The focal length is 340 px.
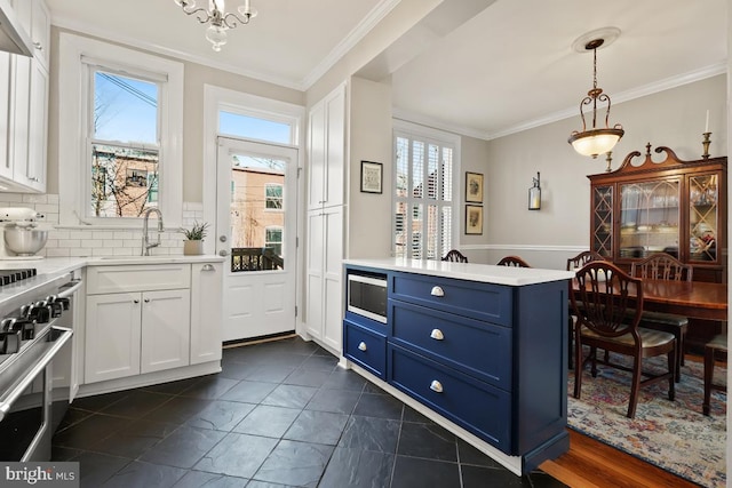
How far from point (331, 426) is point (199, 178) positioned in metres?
2.56

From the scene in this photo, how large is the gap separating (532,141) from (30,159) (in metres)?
5.55

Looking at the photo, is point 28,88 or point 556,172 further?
point 556,172

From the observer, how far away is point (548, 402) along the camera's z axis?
1.74m

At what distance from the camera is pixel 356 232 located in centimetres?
299

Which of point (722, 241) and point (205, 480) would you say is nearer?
point (205, 480)

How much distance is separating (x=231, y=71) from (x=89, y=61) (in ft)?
3.74

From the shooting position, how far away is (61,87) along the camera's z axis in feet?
9.00

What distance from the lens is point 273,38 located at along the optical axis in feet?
9.79

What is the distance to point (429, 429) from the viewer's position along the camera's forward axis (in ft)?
6.53

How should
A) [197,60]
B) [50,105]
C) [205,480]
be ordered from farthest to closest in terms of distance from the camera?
[197,60] > [50,105] > [205,480]

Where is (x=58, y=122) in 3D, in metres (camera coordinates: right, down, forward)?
(-2.45, -0.97, 2.75)

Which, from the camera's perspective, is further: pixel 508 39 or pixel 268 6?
pixel 508 39

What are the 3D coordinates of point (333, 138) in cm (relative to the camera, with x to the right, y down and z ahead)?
(-30, -98, 321)

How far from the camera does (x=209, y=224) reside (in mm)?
3373

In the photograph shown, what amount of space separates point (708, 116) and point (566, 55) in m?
1.66

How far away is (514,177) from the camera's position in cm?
536

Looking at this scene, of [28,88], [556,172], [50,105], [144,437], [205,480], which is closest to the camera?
[205,480]

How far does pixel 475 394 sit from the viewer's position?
1.77 metres

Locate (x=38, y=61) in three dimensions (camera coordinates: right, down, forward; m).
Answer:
(-2.27, -1.27, 2.39)

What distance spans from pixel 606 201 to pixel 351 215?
309 centimetres

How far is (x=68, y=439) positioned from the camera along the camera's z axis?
183 cm

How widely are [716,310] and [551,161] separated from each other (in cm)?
328
